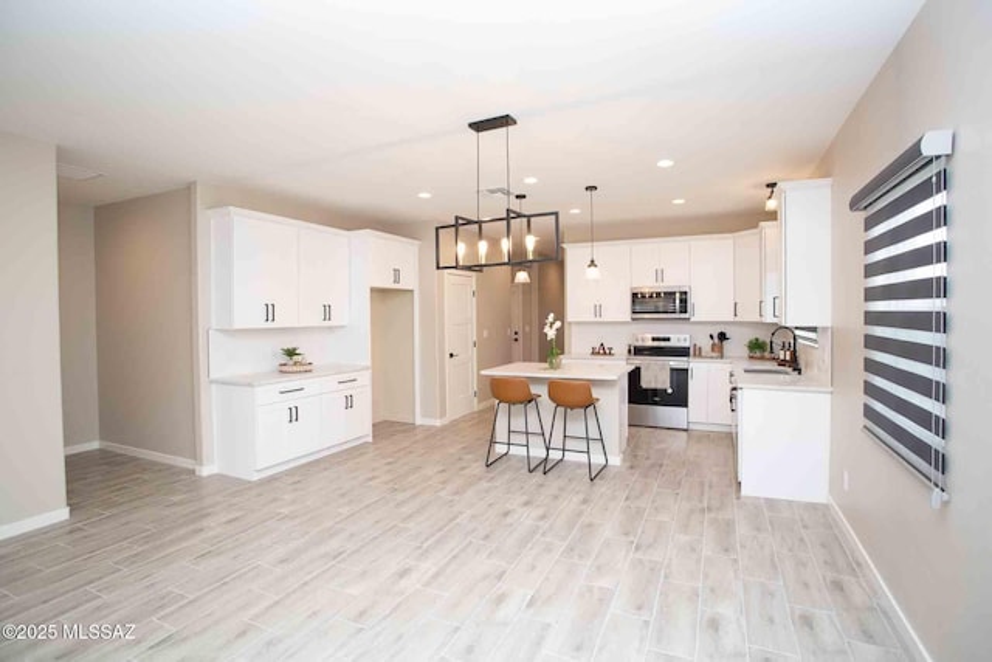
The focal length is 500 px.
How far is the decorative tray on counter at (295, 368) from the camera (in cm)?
519.5
